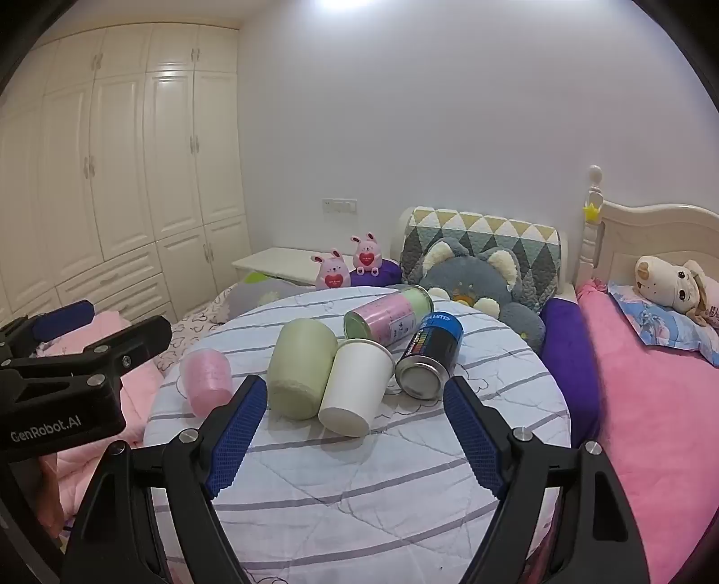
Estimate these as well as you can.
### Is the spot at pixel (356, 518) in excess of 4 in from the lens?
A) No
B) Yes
B

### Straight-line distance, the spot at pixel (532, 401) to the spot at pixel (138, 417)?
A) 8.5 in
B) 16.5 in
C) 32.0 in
C

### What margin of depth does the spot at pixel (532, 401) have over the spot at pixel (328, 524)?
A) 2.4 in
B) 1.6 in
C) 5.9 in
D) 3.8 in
D

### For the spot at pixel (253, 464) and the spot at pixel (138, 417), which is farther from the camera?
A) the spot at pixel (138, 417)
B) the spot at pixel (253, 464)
A

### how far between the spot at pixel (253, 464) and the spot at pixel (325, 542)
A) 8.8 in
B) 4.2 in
B

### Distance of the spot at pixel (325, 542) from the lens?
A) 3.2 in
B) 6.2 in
B

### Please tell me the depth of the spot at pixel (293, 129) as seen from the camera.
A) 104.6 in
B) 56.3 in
B

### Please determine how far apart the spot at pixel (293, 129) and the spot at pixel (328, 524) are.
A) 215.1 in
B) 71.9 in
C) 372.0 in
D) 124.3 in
B

